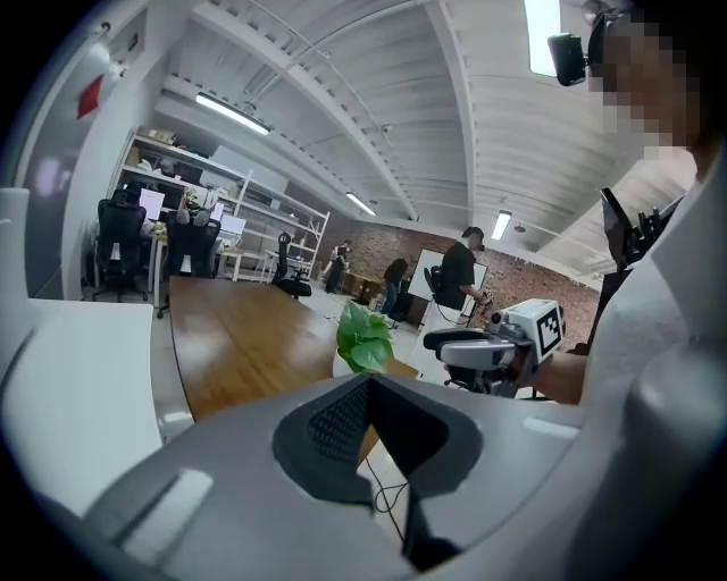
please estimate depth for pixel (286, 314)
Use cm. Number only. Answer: 70.7
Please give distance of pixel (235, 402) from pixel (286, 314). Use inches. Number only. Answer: 19.6
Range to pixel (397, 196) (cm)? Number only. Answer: 348.8
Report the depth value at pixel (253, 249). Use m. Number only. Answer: 3.998
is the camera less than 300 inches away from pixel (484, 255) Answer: Yes.
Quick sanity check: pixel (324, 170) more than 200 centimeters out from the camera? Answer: Yes.
